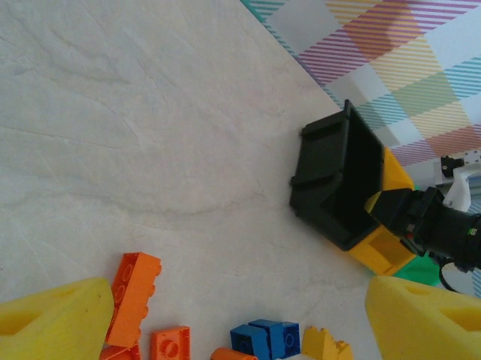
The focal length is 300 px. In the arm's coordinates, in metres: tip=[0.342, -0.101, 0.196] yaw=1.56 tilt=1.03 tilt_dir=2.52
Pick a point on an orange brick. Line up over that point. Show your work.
Orange brick: pixel (136, 296)
Where the gripper would land: (70, 287)
Offset right in the picture ~ 0.036 m
Offset up in the picture ~ -0.008 m
Picture right, in the arm's axes = (cos(yaw), sin(yaw)) = (cos(1.56), sin(1.56)) = (0.011, 1.000)
Picture up, in the arm's axes = (-sin(yaw), cos(yaw)) = (-1.000, 0.011)
Move = offset right * picture right + offset up * picture up = 0.036 * (0.011, 1.000) + (-0.008) * (-1.000, 0.011) = (0.008, 0.036) m
Goal = tip + move = (0.342, -0.101) + (0.008, 0.036) = (0.350, -0.065) m
Distance to move = sqrt(0.008**2 + 0.036**2) = 0.037 m
Lined up already (within 0.02 m)? 0.037 >= 0.02, so no
